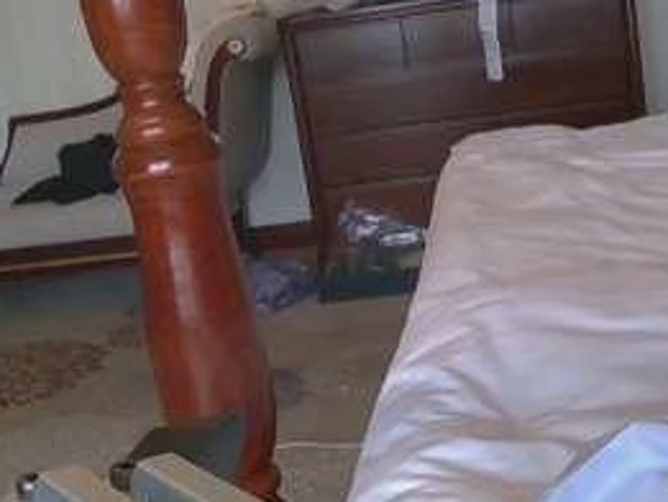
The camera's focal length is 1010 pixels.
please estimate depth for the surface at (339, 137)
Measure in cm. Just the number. 343.5
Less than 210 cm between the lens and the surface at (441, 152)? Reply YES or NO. NO.
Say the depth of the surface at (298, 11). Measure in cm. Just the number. 341.9
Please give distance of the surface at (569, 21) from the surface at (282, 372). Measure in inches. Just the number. 58.6
